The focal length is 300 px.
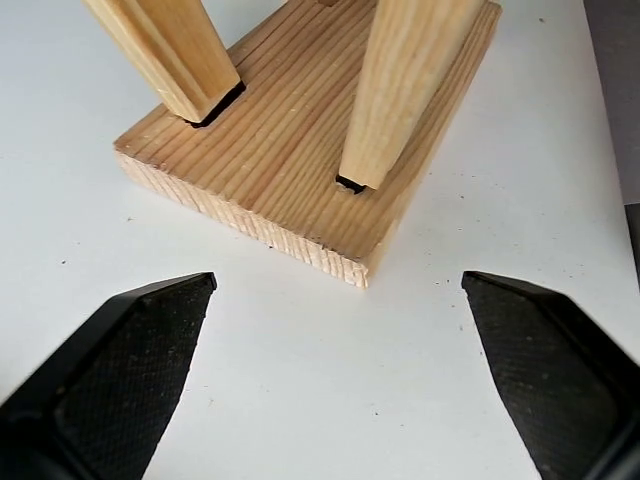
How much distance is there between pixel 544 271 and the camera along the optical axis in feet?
0.491

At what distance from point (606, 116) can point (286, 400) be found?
268 mm

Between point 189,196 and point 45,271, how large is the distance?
76 millimetres

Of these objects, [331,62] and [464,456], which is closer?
[464,456]

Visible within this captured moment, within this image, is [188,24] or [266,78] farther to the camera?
[266,78]

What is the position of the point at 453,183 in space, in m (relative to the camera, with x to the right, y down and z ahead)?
(0.071, -0.044, 0.174)

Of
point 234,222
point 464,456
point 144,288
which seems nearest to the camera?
point 144,288

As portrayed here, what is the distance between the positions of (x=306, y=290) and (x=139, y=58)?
130mm

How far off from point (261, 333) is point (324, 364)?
0.031m

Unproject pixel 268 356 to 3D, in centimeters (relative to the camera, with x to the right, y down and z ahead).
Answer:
(-2.6, 4.2, 13.0)

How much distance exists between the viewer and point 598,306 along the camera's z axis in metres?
0.142

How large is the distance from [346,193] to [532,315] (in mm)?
99

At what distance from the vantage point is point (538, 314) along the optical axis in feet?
0.208

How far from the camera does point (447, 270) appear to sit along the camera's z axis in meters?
0.150

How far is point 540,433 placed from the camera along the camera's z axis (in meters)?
0.063

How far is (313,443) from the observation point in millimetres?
116

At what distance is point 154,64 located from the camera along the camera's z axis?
0.456ft

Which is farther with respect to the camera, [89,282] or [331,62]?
[331,62]

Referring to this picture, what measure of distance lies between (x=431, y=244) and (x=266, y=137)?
104 millimetres

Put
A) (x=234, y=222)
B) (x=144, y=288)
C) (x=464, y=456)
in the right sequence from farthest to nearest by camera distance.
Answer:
(x=234, y=222) > (x=464, y=456) > (x=144, y=288)

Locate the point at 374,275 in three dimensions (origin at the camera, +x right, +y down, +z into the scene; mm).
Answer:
(22, 8, 149)

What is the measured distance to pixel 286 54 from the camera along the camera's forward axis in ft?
0.634

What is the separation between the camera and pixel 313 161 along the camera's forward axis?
155 mm
